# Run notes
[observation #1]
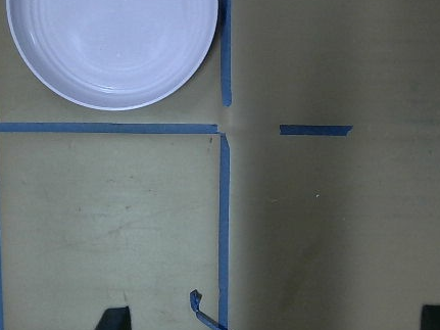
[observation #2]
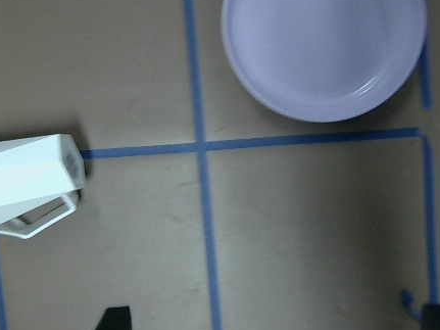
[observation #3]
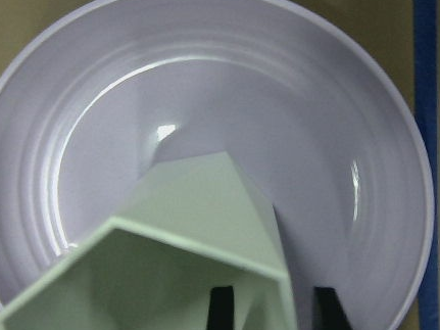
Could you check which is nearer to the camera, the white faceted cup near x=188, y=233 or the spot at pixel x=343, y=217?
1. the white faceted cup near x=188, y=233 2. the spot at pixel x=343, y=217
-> 1
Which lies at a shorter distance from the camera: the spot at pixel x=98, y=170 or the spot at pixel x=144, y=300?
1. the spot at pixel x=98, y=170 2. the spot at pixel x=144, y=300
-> 2
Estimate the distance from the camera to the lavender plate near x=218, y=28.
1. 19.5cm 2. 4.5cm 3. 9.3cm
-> 1
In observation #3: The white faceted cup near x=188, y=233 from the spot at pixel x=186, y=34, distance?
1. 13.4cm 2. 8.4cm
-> 2
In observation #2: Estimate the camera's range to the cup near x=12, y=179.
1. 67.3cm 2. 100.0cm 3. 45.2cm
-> 3
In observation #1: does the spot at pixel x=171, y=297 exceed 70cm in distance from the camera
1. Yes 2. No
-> 2
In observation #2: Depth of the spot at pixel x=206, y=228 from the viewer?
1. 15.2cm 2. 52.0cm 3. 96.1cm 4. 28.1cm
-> 2
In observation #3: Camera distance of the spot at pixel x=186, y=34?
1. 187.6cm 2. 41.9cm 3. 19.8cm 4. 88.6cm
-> 3
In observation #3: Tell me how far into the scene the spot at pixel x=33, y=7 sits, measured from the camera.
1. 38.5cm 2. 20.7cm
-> 2
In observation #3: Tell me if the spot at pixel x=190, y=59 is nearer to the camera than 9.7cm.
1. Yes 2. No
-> 2
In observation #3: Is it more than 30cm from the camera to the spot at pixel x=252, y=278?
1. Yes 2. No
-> 2
